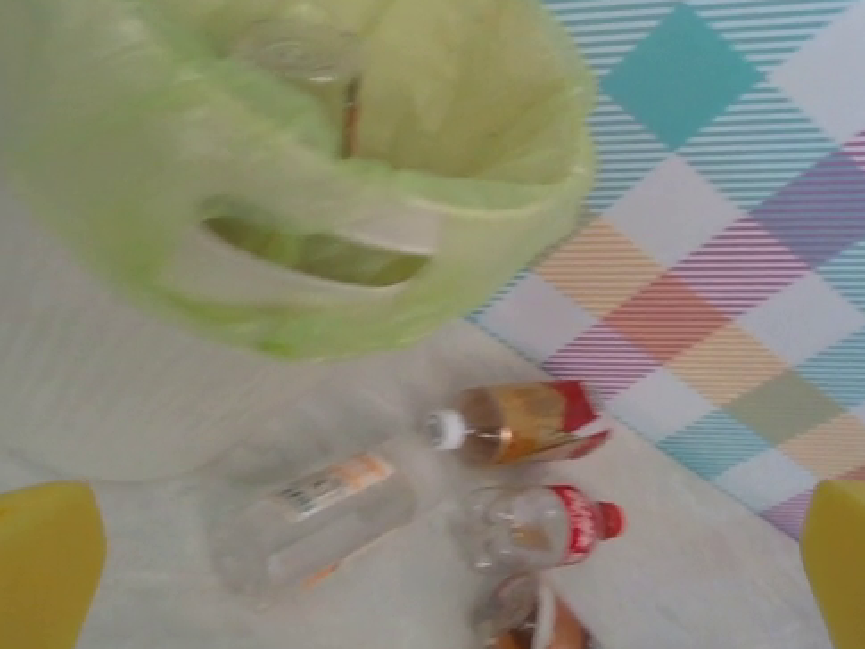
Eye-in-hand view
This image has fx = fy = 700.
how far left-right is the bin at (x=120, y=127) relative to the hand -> Left: 9.3cm.
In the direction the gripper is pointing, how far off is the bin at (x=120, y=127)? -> Around 12.7cm.
